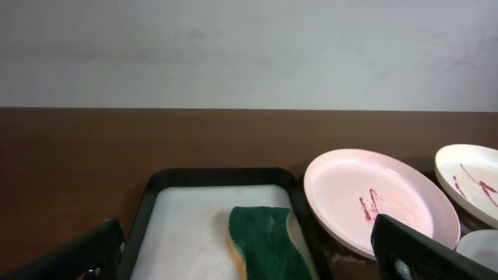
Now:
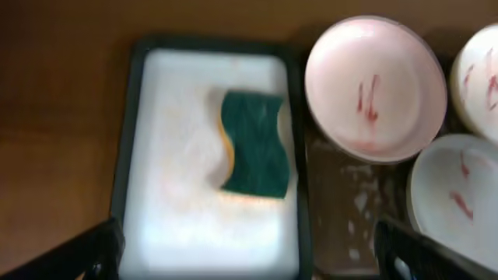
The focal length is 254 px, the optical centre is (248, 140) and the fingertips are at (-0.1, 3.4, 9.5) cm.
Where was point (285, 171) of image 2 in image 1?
[307, 278]
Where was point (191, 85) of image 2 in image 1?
[199, 213]
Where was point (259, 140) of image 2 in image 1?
[271, 249]
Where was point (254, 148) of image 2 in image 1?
[267, 257]
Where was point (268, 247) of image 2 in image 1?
out of view
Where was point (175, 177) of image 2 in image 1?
out of view
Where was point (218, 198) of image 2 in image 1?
out of view
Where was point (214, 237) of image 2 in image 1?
out of view
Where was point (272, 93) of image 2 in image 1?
[277, 206]
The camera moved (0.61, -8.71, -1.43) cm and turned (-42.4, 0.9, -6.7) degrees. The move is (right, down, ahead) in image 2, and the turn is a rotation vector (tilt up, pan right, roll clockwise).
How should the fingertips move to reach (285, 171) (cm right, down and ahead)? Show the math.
In image 1: (307, 278)
Lens distortion: small
Without the rotation = (307, 278) rotated by (42.4, -0.9, 6.7) degrees = (293, 83)
Parallax in y = 83 - 171 = -88 px
Pixels from centre = 83 - 140 = -57 px
Depth = (focal length × move down - pixels from centre × move ahead) / parallax = (254 × (-8.71) - (-57) × (-1.43)) / (-88) = (-2212.34 - 81.51) / (-88) = -2293.85 / (-88) = 26.1 cm
Right of the camera = (x - centre x) × depth / focal length = (285 - 248) × 26.1 / 254 = 3.8 cm
Down from the camera = (y - centre y) × depth / focal length = (171 - 140) × 26.1 / 254 = 3.2 cm
Offset = (right, down, depth) - fingertips = (3.8, 3.2, 26.1) - (-0.1, 3.4, 9.5) = (3.9, -0.2, 16.6) cm
Between the fingers? no
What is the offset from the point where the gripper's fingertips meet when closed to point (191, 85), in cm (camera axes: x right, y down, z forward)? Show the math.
In image 1: (199, 213)
Lens distortion: small
Without the rotation = (199, 213) rotated by (42.4, -0.9, 6.7) degrees = (194, 7)
Parallax in y = 7 - 85 = -78 px
Pixels from centre = 7 - 140 = -133 px
Depth = (focal length × move down - pixels from centre × move ahead) / parallax = (254 × (-8.71) - (-133) × (-1.43)) / (-78) = (-2212.34 - 190.19) / (-78) = -2402.53 / (-78) = 30.8 cm
Right of the camera = (x - centre x) × depth / focal length = (191 - 248) × 30.8 / 254 = -6.9 cm
Down from the camera = (y - centre y) × depth / focal length = (85 - 140) × 30.8 / 254 = -6.7 cm
Offset = (right, down, depth) - fingertips = (-6.9, -6.7, 30.8) - (-0.1, 3.4, 9.5) = (-6.8, -10.1, 21.3) cm
Between the fingers? no
